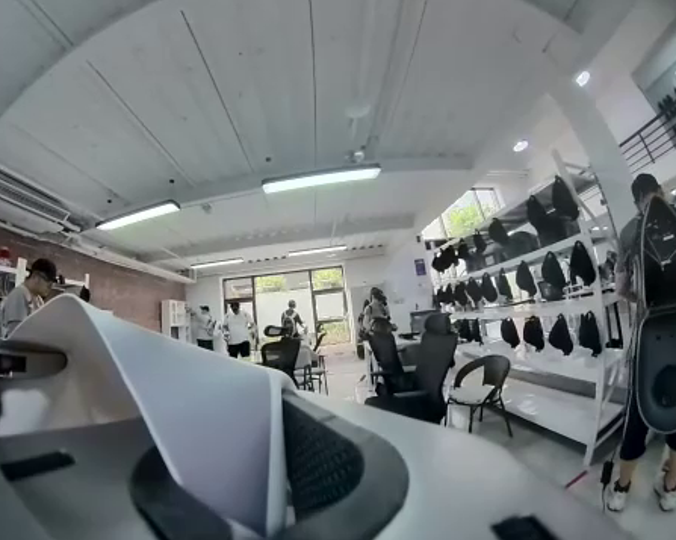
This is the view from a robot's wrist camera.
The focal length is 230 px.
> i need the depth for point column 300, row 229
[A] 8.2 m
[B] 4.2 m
B
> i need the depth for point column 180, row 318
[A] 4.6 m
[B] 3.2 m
A
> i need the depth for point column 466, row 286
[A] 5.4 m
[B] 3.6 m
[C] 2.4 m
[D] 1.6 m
C
